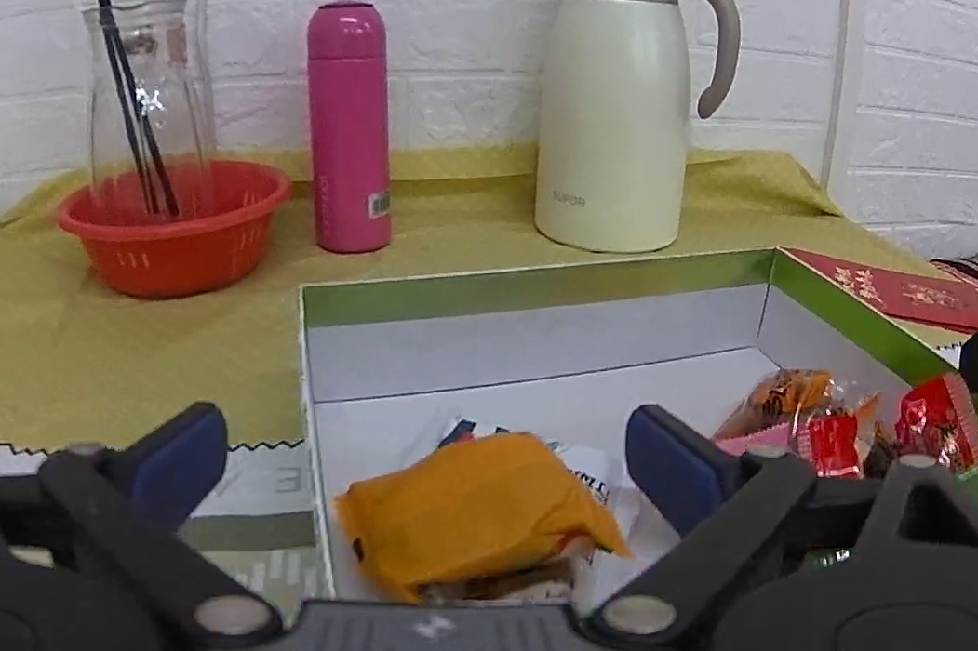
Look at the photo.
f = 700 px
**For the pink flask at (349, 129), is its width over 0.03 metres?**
yes

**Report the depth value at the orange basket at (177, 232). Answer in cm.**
42.7

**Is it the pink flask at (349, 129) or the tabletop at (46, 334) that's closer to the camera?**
tabletop

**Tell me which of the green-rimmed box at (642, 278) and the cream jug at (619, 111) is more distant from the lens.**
cream jug

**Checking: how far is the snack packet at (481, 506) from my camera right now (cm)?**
20.5

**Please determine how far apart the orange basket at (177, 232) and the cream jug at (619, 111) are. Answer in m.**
0.344

